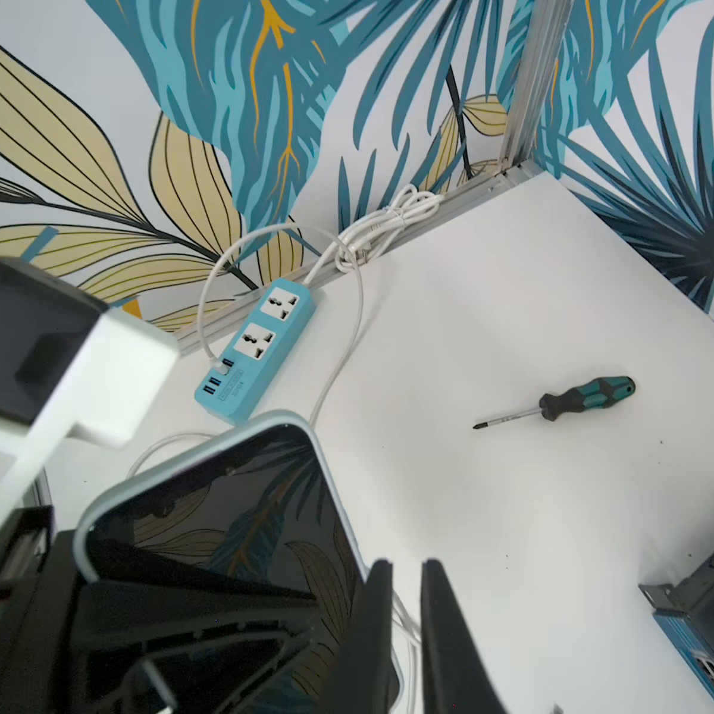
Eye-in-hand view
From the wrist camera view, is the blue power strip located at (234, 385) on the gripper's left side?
yes
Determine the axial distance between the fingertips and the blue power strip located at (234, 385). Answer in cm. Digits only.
28.6
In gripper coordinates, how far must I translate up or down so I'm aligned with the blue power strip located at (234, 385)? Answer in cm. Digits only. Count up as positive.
-12.2
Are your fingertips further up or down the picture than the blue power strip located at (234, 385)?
down
